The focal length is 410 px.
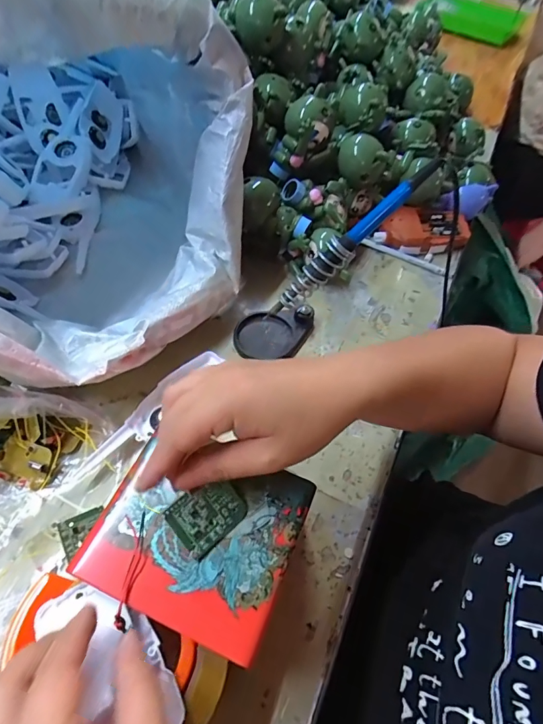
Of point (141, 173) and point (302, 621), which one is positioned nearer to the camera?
point (302, 621)

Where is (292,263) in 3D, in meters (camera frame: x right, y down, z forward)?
(0.026, -0.121, 0.503)

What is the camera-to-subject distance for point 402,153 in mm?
526

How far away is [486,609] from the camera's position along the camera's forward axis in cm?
22.7

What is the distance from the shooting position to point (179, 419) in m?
0.21

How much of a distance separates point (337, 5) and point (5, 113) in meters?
0.54

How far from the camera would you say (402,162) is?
0.52 meters

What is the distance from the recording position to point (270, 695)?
279 millimetres

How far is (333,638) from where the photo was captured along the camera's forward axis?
29.7cm

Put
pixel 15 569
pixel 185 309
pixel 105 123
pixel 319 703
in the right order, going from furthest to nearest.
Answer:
pixel 105 123 > pixel 185 309 > pixel 15 569 > pixel 319 703

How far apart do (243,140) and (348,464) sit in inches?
12.42

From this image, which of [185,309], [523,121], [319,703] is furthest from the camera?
[523,121]

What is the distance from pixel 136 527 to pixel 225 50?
393 mm

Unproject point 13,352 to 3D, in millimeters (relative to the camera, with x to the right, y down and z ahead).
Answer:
(-187, -7, 297)

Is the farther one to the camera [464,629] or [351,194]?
[351,194]

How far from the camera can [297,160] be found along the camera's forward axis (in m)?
0.49

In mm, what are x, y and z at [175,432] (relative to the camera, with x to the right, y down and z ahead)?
(-50, 37, 212)

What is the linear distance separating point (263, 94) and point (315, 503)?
1.529ft

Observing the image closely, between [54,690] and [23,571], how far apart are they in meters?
0.18

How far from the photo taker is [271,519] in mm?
255

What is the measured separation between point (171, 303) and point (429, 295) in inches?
12.29

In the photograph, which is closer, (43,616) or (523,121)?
(43,616)

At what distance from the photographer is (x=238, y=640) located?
22.0cm
